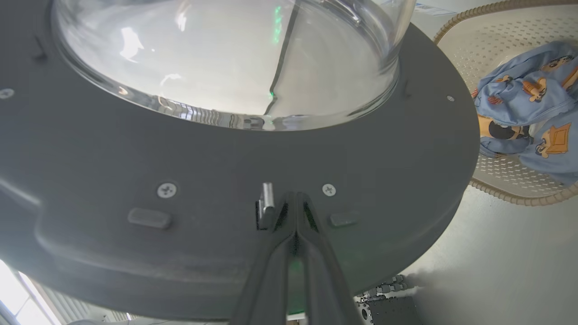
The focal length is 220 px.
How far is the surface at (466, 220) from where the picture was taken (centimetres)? 46.7 centimetres
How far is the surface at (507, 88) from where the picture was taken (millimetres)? 296 millimetres
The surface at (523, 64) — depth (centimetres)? 30.2 centimetres
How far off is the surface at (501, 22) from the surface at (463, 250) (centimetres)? 43.9 centimetres
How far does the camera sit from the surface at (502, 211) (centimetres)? 39.6 centimetres
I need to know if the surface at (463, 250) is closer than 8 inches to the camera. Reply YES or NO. NO
